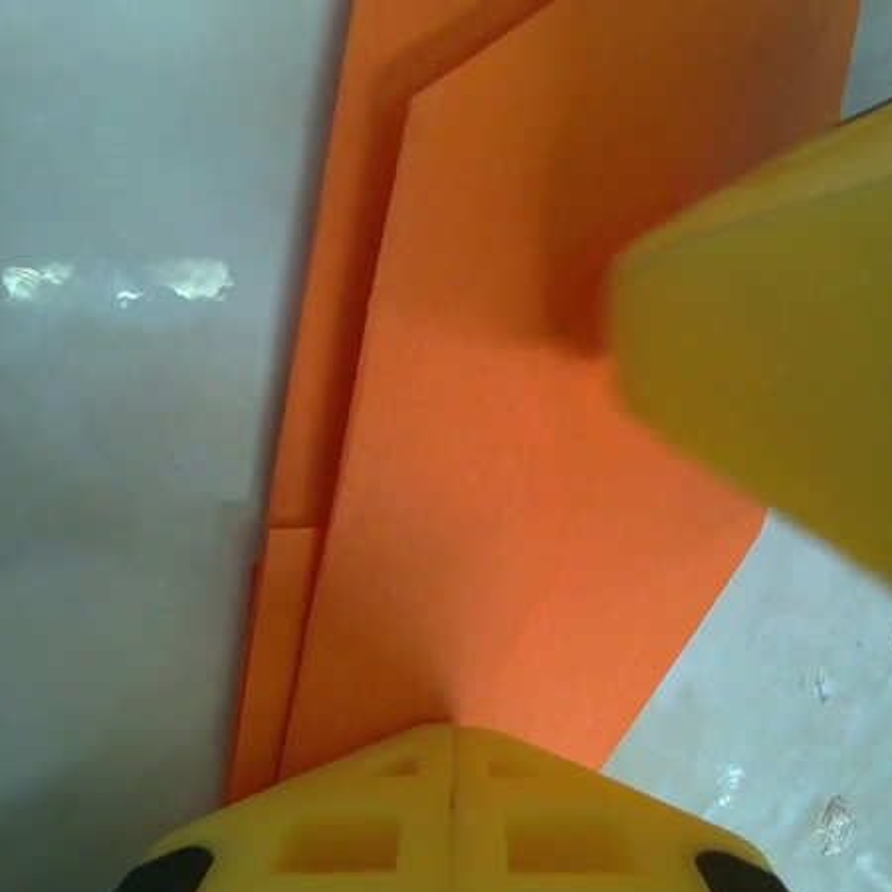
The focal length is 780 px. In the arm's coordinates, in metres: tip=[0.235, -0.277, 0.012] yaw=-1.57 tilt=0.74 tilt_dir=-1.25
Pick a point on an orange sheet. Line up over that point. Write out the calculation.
Orange sheet: at (524, 556)
Going straight down, the gripper lands at: (447, 763)
Gap right in the image ≈ 0.010 m
Gap up in the image ≈ 0.025 m
Image right, in the arm's axes = (cos(yaw), sin(yaw)) = (cos(-1.57), sin(-1.57)) = (0.001, -1.000)
Image up, in the arm's axes = (-sin(yaw), cos(yaw)) = (1.000, 0.001)
Move = gap right × image right + gap up × image up = 0.010 × (0.001, -1.000) + 0.025 × (1.000, 0.001) = (0.025, -0.010) m
Goal = tip + move = (0.235, -0.277) + (0.025, -0.010) = (0.260, -0.287) m
Length of the move = √(0.025² + (-0.010)²) = 0.027 m
Lined up before the move (within 0.02 m)? 0.027 ≥ 0.02, so no
